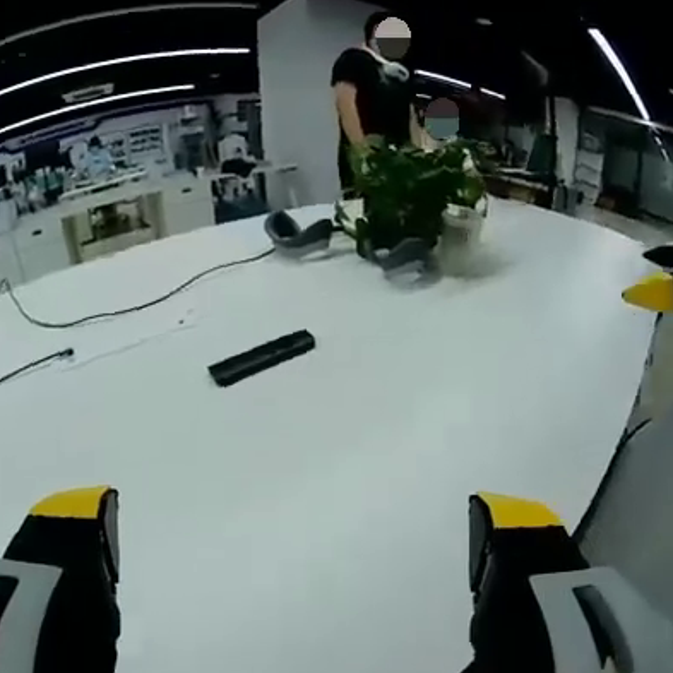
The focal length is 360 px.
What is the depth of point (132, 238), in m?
2.697
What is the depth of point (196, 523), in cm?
26.8
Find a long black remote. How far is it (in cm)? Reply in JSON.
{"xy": [281, 350], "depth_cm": 48.3}
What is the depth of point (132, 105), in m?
3.558
